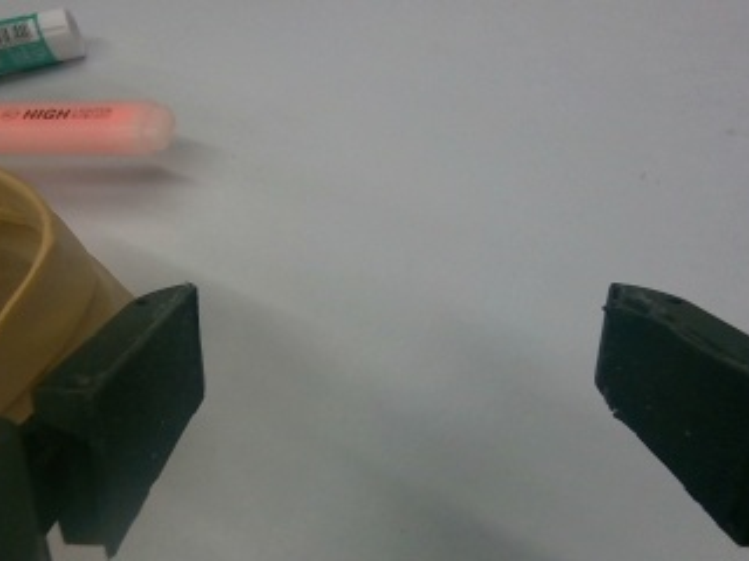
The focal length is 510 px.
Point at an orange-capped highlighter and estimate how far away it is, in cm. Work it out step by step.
Position in the image: (3, 127)
Edge pixels: (42, 152), (43, 101)
Apparent span = sqrt((43 - 42)^2 + (152 - 101)^2) = 51 px
Physical span ≈ 2.1 cm
Depth = focal length * physical span / apparent span = 510 * 2.1 / 51 = 21.0 cm
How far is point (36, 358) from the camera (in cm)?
10.6
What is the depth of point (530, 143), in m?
0.223
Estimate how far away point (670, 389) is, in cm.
7.6
